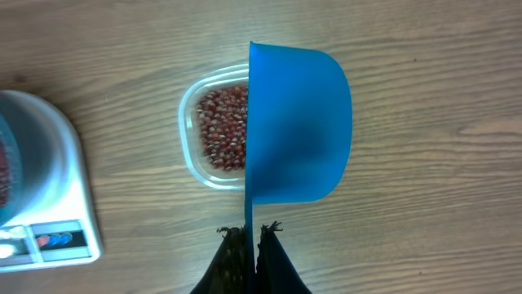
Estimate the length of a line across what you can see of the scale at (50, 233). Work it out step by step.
Real size ≈ 20.5 cm
Edge pixels: (51, 105), (51, 267)
Size in the image = 267 − 105 = 162 px
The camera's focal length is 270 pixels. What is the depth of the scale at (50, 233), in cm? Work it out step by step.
Distance from the camera = focal length × real size / size in the image = 270 × 20.5 / 162 = 34.2 cm
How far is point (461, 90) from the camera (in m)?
0.323
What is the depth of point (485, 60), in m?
0.318
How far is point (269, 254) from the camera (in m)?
0.072
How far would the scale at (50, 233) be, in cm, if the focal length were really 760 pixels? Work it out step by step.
Distance from the camera = focal length × real size / size in the image = 760 × 20.5 / 162 = 96.2 cm
